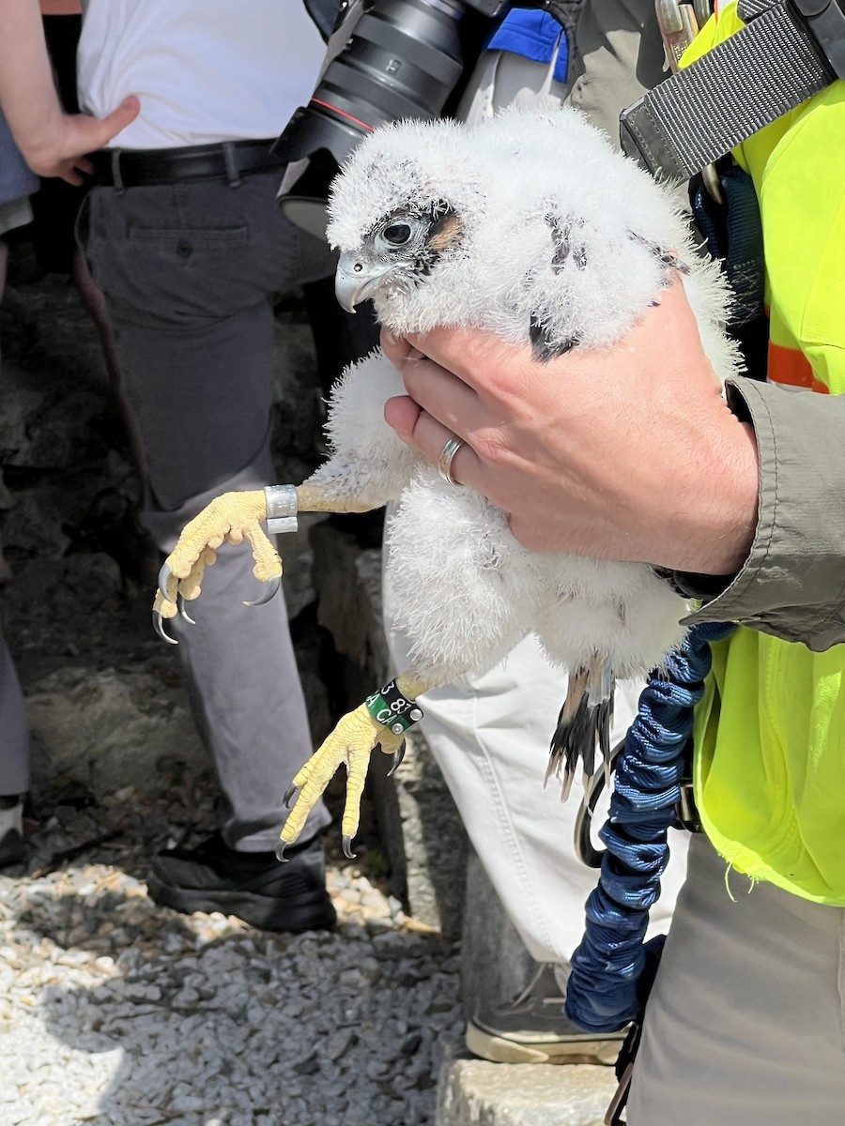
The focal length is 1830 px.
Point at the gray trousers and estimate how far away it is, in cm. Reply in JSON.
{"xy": [214, 448], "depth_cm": 244.7}
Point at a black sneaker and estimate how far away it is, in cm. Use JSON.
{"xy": [246, 885], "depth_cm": 263.9}
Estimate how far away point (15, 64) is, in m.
2.29
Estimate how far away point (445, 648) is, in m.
1.35
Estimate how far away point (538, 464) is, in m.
1.24
